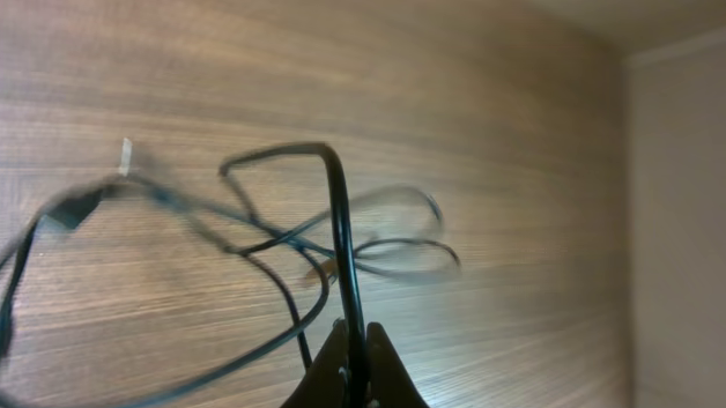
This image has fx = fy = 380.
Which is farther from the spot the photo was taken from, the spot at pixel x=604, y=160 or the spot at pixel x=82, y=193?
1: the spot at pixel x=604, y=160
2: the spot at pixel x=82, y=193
1
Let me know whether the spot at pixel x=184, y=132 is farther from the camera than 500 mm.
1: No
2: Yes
1
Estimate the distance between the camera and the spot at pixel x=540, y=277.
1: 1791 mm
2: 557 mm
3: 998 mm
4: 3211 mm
2
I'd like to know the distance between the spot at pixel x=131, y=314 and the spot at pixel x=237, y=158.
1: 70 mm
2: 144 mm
2
